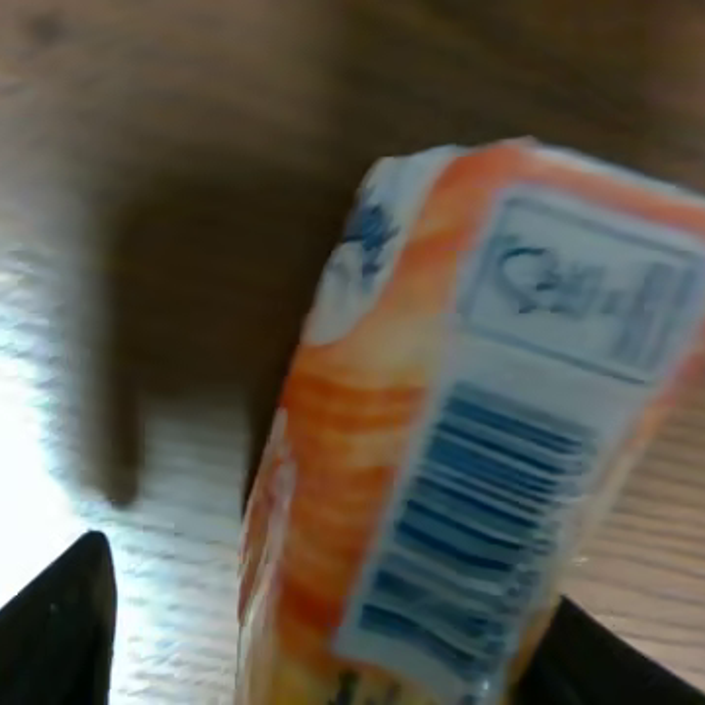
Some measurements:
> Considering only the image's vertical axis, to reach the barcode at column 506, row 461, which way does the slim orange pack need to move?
down
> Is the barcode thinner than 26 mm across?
yes
